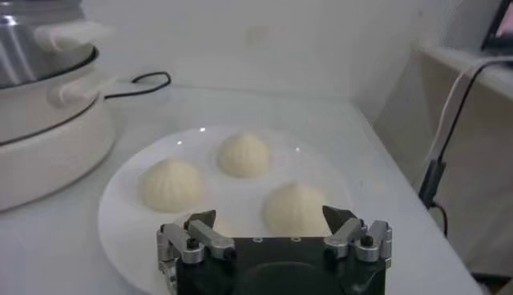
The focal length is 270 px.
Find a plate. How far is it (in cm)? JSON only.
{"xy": [129, 221], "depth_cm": 31.6}
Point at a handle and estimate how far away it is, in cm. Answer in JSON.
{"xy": [61, 37], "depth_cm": 27.4}
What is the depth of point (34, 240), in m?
0.300
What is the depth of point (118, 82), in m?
0.685
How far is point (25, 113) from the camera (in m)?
0.280
